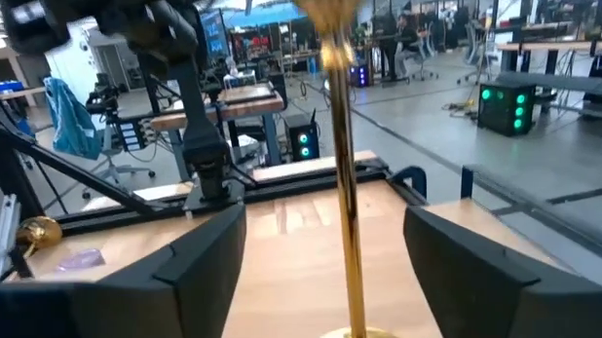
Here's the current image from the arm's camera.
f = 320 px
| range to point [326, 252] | 0.48 m |
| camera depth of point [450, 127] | 3.60 m |
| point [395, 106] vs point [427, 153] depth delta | 1.73 m |
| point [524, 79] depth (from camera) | 3.11 m |
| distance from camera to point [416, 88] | 5.22 m |
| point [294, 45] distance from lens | 4.80 m |
